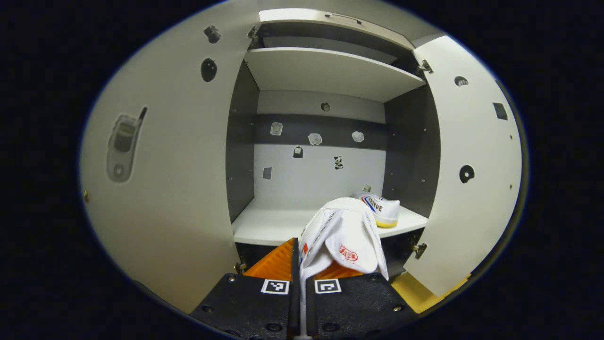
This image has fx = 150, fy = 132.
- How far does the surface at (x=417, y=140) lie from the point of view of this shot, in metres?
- around 0.343 m
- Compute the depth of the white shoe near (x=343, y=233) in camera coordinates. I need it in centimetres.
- around 12.2 cm
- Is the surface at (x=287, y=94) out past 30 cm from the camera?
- yep
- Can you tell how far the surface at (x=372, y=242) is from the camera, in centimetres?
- around 11.1 cm
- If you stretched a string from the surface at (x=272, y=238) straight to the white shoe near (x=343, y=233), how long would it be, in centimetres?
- around 17.1 cm
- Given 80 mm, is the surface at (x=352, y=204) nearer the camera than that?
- nope
